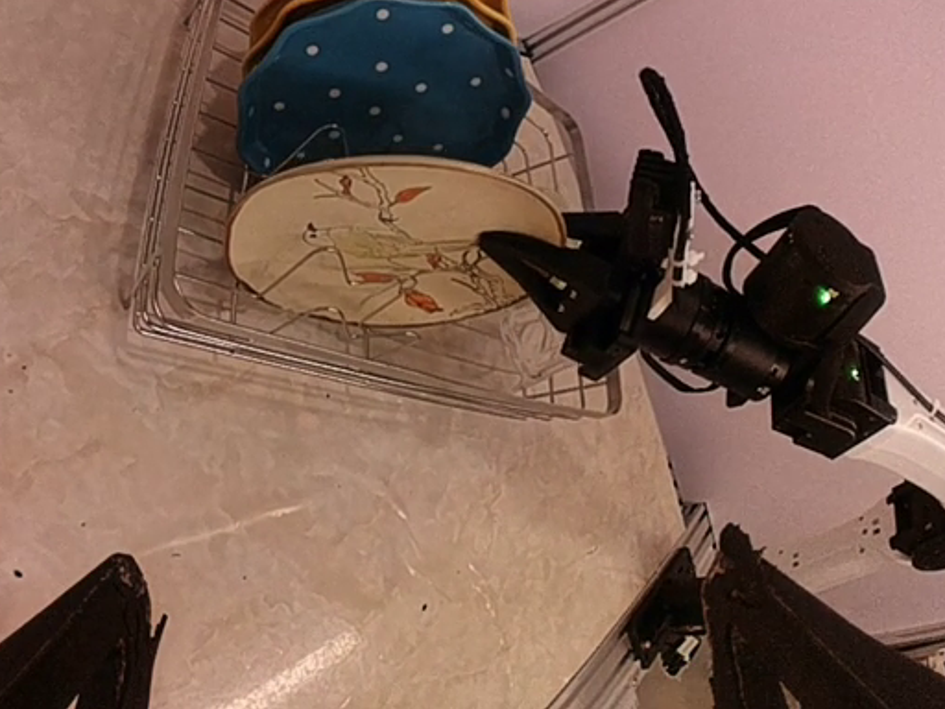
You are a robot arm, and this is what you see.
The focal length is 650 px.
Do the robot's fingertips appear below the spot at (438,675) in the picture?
no
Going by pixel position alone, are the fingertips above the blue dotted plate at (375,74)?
no
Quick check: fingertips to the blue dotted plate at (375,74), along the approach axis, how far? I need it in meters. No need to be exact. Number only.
0.35
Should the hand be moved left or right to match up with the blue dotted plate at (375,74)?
left
